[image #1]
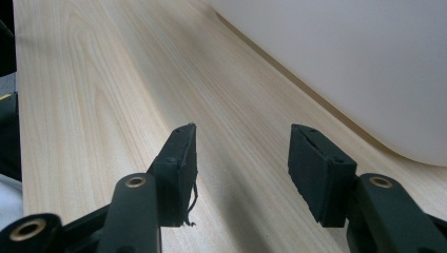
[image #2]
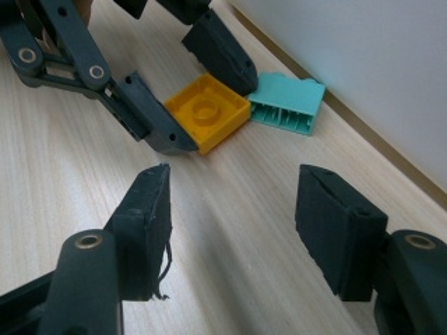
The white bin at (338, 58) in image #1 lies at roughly 11.4 centimetres from the camera.
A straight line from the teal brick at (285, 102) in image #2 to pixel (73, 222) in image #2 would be 11.0 centimetres long.
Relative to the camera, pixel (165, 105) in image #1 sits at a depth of 17.3 centimetres.
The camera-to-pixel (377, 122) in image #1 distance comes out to 11.5 centimetres.
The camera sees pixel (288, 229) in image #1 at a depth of 11.5 centimetres.
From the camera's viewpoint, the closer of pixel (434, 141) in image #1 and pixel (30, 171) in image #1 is pixel (434, 141) in image #1.
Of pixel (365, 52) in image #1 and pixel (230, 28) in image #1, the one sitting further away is pixel (230, 28) in image #1.
